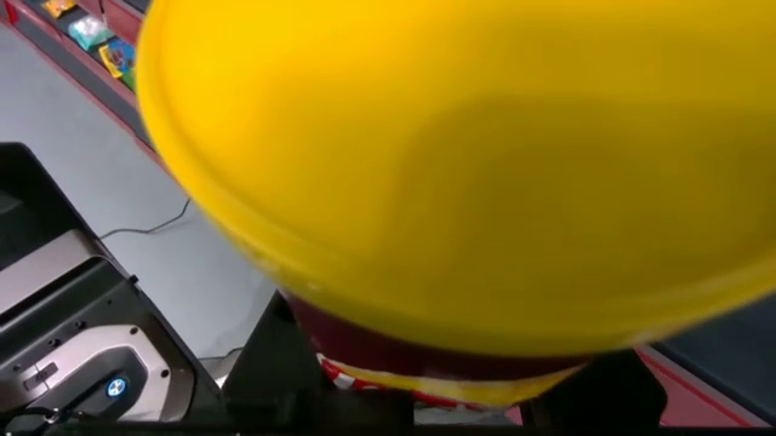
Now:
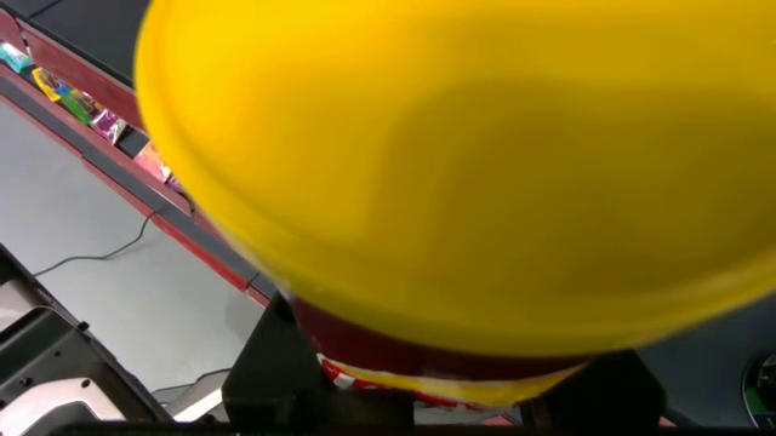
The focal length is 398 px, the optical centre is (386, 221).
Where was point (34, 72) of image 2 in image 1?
[101, 49]
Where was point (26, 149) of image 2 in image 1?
[86, 126]
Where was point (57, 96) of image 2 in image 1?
[119, 73]
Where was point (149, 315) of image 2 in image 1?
[186, 290]
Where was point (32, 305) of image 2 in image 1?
[89, 254]
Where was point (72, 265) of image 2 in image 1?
[118, 237]
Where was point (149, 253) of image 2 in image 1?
[190, 231]
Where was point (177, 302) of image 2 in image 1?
[213, 279]
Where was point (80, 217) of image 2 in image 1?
[129, 192]
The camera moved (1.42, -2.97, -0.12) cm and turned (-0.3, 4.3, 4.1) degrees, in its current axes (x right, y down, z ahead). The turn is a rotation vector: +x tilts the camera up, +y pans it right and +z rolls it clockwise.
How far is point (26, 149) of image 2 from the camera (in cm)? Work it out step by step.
In image 1: (86, 126)
Lens distortion: small
Corrected for the turn = (86, 126) rotated by (0.3, -4.3, -4.1) degrees = (29, 142)
Disparity in y = 142 - 149 = -7 px, too small to triangulate
Depth by eye ~ 153.2 cm
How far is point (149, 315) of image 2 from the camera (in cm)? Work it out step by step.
In image 1: (186, 290)
Lens distortion: small
Corrected for the turn = (186, 290) rotated by (0.3, -4.3, -4.1) degrees = (153, 306)
Disparity in y = 306 - 315 = -9 px, too small to triangulate
Depth by eye ~ 127.8 cm
